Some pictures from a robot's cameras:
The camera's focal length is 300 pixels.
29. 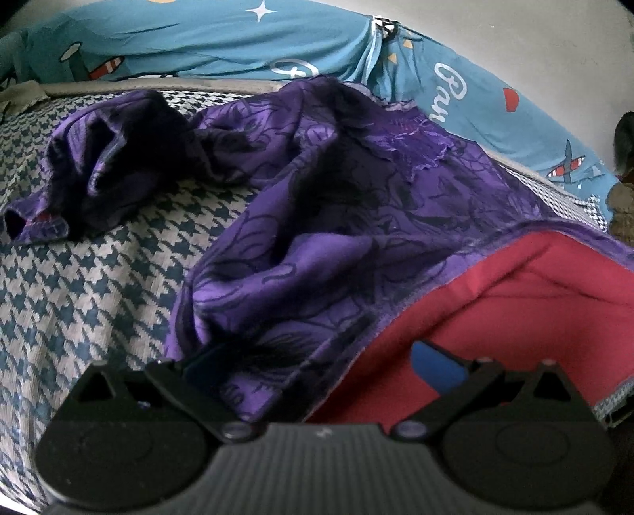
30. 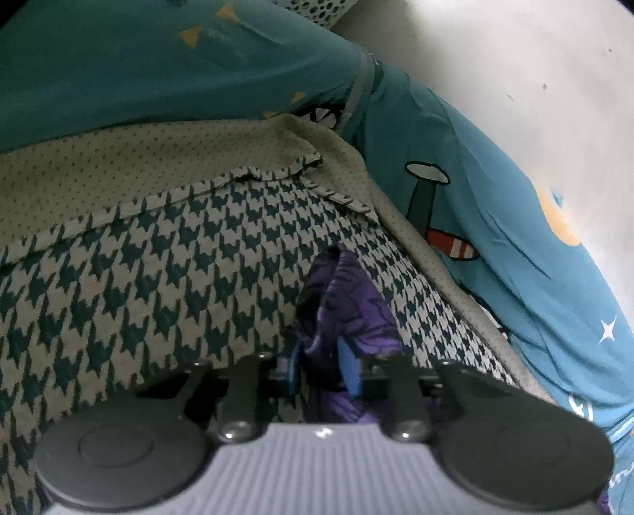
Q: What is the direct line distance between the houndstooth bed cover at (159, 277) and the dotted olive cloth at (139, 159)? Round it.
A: Around 10cm
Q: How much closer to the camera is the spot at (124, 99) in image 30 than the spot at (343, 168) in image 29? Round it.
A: 14cm
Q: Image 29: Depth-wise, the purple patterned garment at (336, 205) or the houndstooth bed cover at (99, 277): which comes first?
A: The houndstooth bed cover
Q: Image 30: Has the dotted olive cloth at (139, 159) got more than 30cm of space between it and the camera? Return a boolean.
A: False
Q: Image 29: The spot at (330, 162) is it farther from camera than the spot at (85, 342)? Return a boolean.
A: True
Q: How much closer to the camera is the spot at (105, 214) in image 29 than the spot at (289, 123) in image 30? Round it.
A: 14cm
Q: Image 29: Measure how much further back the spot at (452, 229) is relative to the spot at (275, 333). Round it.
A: Around 13cm
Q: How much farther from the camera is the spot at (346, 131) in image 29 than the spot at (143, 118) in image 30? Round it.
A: 17cm
